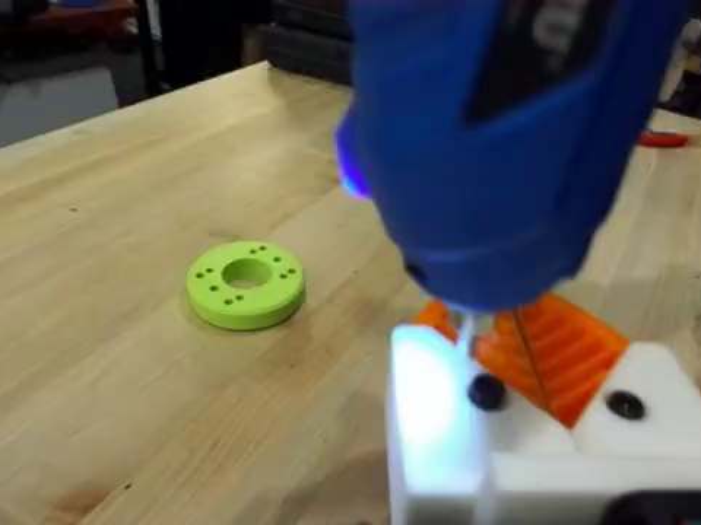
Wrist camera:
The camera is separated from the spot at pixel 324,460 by 31.3 cm.
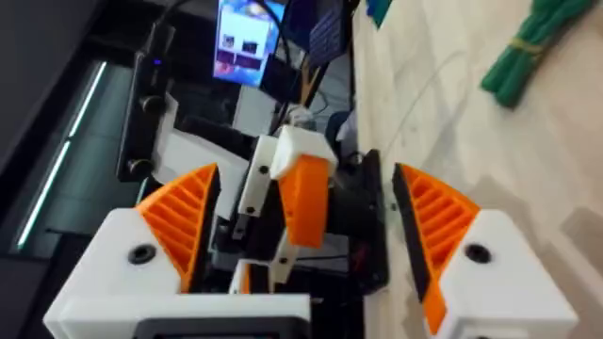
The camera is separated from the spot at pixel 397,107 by 49.2 cm.
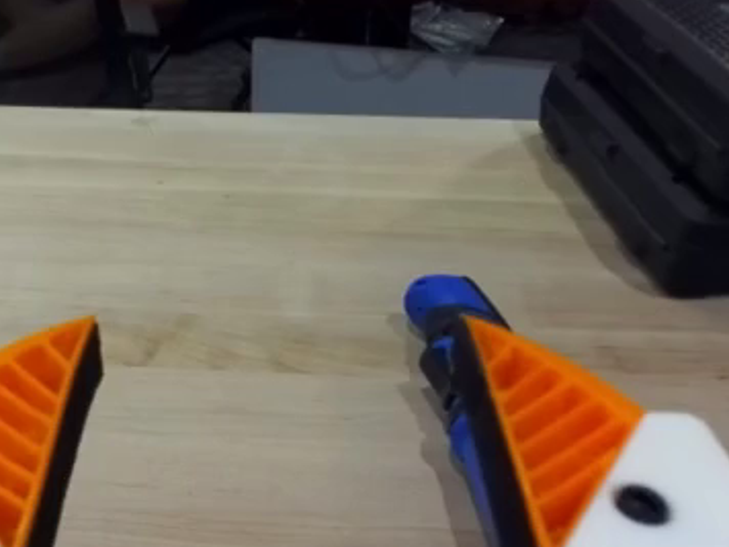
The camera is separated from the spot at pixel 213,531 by 31.8 cm.
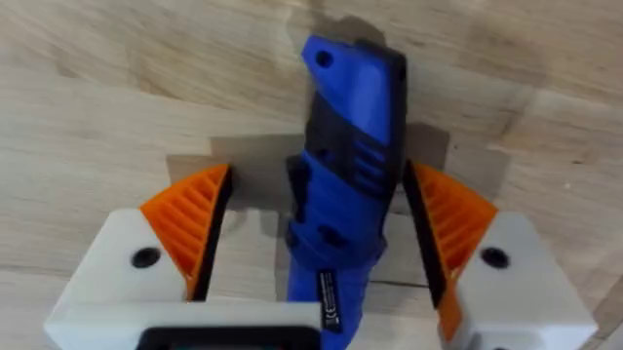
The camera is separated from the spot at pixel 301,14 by 16.5 cm.
